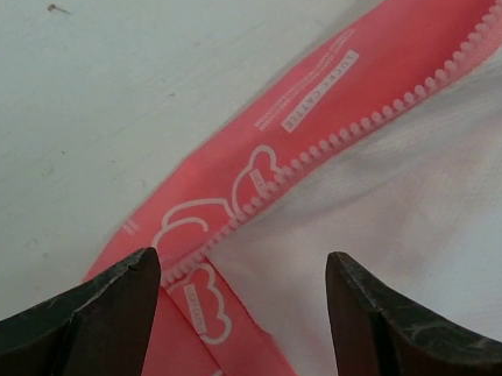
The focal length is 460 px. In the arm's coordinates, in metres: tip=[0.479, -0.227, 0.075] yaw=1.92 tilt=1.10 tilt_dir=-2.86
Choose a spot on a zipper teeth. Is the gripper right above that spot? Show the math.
Zipper teeth: pixel (341, 139)
Where the gripper would land: (234, 269)
Gap right in the image ≈ 0.029 m
Gap up in the image ≈ 0.036 m
Image right, in the arm's axes = (cos(yaw), sin(yaw)) = (cos(1.92), sin(1.92)) = (-0.342, 0.940)
Image up, in the arm's axes = (-sin(yaw), cos(yaw)) = (-0.940, -0.342)
Move = gap right × image right + gap up × image up = 0.029 × (-0.342, 0.940) + 0.036 × (-0.940, -0.342) = (-0.044, 0.015) m
Target = tip + move = (0.479, -0.227) + (-0.044, 0.015) = (0.435, -0.212) m
Distance to move = √((-0.044)² + 0.015²) = 0.046 m
Lined up (within 0.02 m)? 0.046 ≥ 0.02, so no
